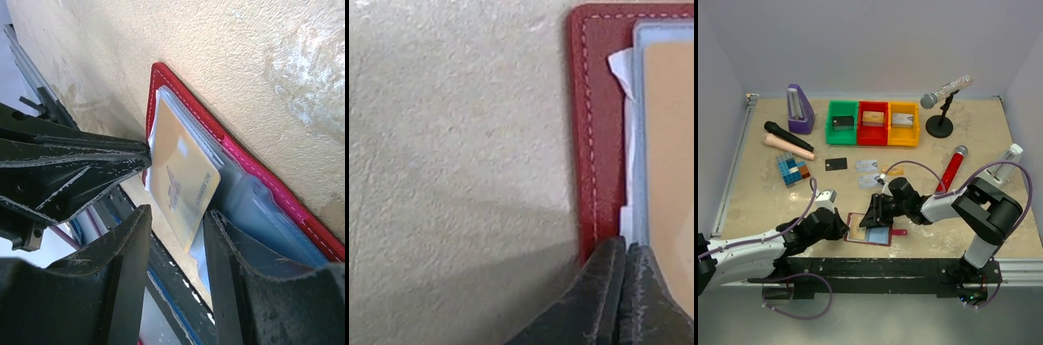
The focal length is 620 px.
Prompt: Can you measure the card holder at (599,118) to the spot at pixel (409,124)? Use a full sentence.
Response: Taking depth into account, the card holder at (599,118) and the spot at pixel (409,124) are 4.1 cm apart.

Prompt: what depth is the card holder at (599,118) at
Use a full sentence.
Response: Relative to the camera, the card holder at (599,118) sits at a depth of 14.3 cm.

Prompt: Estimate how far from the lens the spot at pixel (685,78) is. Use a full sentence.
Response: The depth of the spot at pixel (685,78) is 14.6 cm.

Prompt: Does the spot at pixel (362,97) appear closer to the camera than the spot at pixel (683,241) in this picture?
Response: Yes

